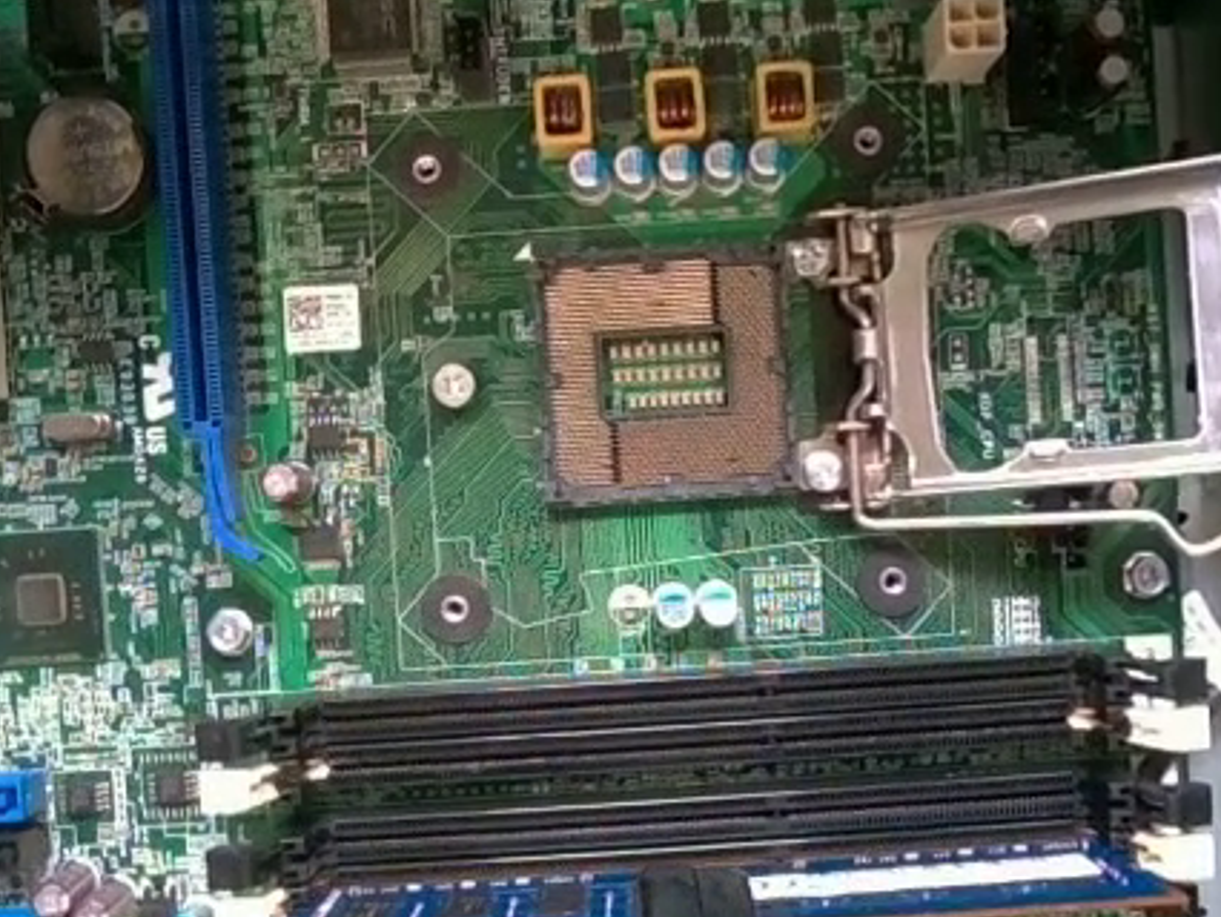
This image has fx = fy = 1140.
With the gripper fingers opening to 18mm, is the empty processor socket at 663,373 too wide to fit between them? yes
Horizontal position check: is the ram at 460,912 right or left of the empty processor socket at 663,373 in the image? left
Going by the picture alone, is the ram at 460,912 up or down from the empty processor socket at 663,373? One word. down
